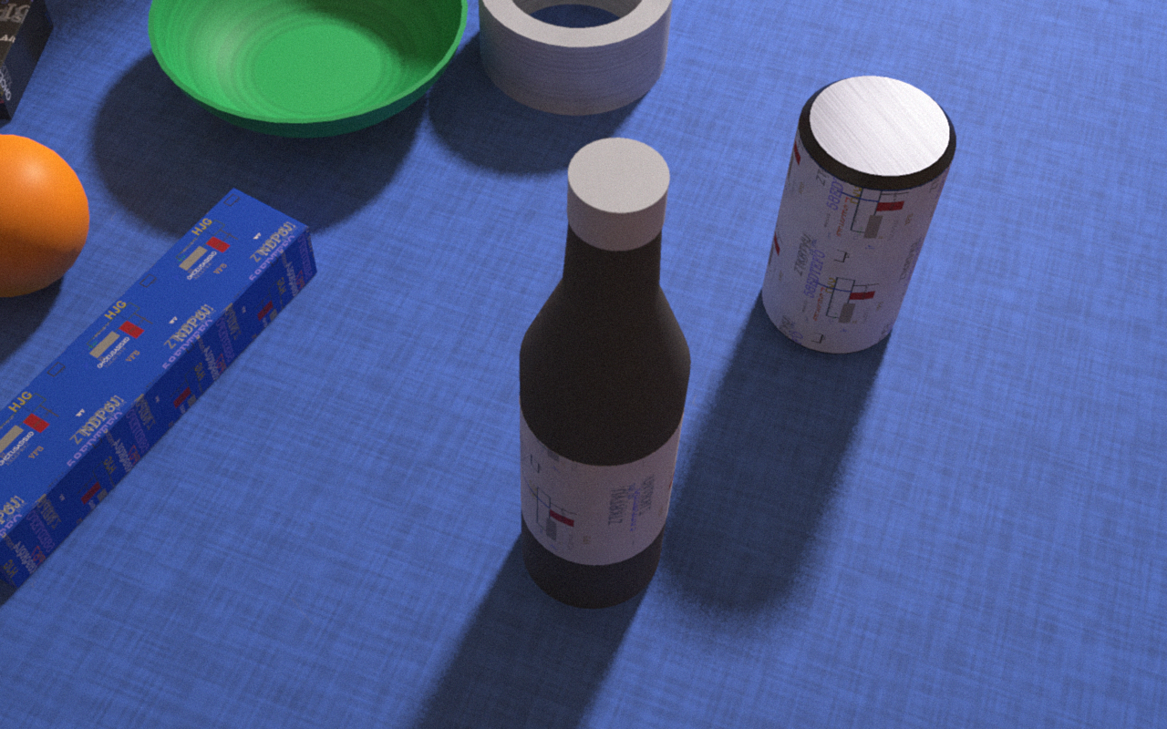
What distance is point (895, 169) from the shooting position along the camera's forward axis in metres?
0.563

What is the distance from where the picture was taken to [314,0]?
2.565ft

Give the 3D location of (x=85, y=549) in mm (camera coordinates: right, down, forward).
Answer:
(-211, 78, 588)

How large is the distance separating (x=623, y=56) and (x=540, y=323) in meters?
0.295

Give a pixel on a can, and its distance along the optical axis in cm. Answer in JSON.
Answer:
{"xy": [855, 211], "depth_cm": 57.5}

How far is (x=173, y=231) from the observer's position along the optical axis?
2.267 ft

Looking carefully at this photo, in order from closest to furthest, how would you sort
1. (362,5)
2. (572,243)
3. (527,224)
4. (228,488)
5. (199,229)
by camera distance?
(572,243)
(228,488)
(199,229)
(527,224)
(362,5)

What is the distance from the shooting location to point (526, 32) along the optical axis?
2.339ft

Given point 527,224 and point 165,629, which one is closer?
point 165,629

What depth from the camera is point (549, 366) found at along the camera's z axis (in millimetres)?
463

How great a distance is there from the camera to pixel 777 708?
557mm

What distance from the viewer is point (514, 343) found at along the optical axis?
0.658 m

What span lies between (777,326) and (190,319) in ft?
0.888

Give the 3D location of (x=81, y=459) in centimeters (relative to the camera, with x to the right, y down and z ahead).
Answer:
(-20.8, 3.9, 57.4)

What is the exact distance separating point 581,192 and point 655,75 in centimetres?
37.2

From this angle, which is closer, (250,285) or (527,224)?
(250,285)

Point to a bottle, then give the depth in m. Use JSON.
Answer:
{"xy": [603, 388], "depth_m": 0.457}

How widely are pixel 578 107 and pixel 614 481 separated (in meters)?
0.306

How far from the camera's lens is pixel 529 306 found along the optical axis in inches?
26.41
